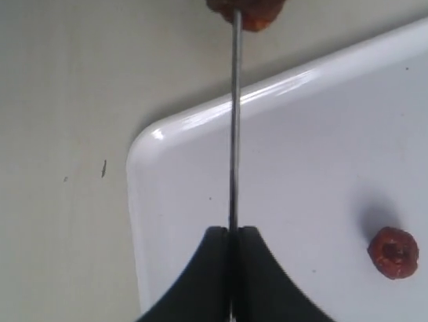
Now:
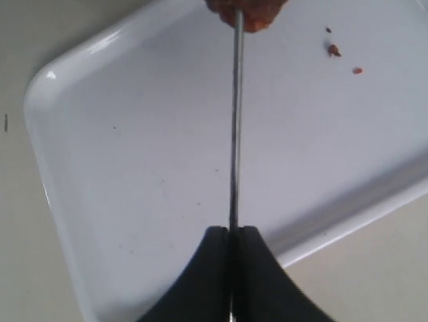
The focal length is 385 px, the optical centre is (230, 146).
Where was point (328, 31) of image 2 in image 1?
out of view
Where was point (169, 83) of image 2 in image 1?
[273, 164]
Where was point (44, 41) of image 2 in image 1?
[154, 97]
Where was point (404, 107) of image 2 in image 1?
out of view
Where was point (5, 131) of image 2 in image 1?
[102, 176]
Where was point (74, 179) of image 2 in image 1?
[162, 244]
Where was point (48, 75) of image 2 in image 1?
[154, 133]
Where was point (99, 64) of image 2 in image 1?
[205, 131]
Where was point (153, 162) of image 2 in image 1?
hidden
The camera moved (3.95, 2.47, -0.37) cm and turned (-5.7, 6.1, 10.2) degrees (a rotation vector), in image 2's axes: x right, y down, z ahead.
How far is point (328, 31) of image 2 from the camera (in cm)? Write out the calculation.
In image 1: out of view, so can't triangulate
Depth by eye ≈ 23.0 cm
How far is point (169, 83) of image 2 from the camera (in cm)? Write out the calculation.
In image 1: (273, 164)
Lens distortion: small
Without the rotation = (273, 164) rotated by (5.7, -6.1, -10.2) degrees = (231, 122)
Parallax in x = 231 - 169 = 62 px
Pixels from centre = 231 - 230 = 1 px
Depth = (focal length × move right - pixels from centre × move ahead) / parallax = (385 × 3.95 - 1 × (-0.37)) / 62 = (1520.75 - (-0.37)) / 62 = 1521.12 / 62 = 24.5 cm
